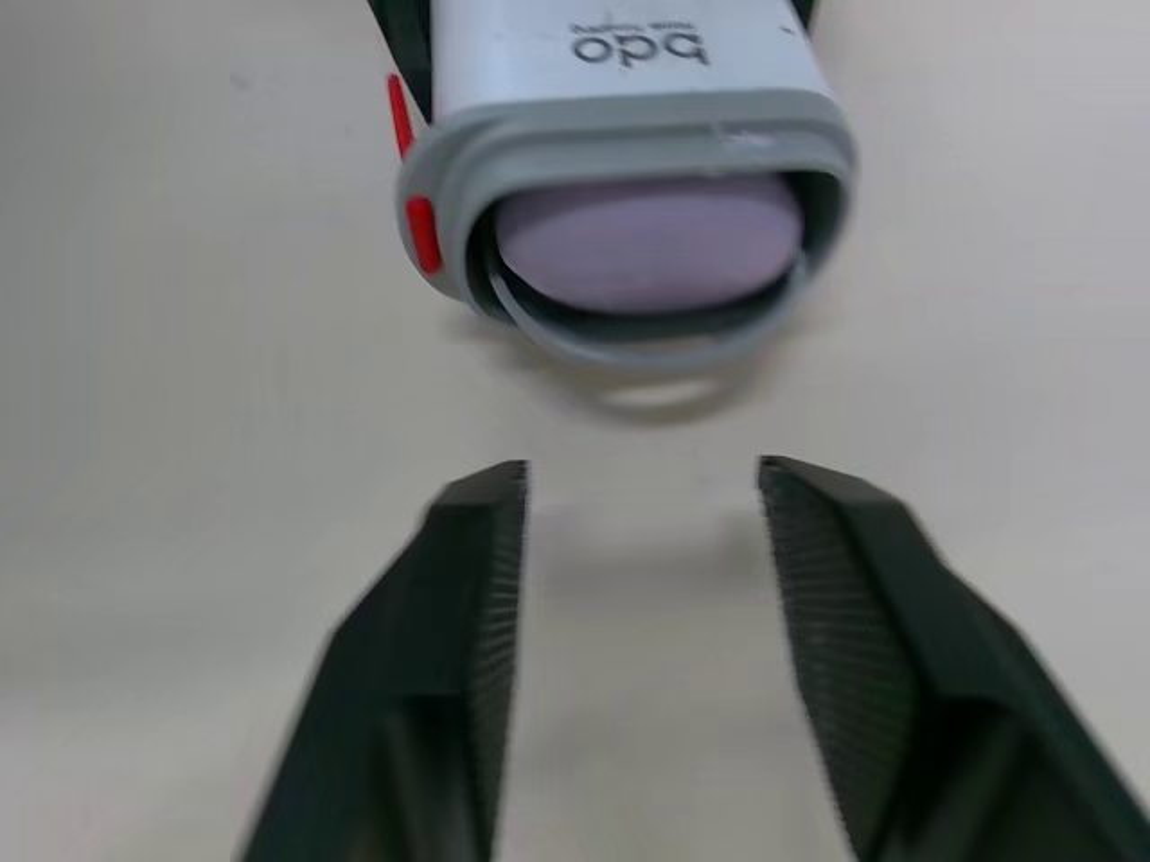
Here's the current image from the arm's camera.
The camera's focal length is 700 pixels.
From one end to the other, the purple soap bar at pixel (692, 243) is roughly 51 mm.
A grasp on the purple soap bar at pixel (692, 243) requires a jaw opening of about 22 mm.
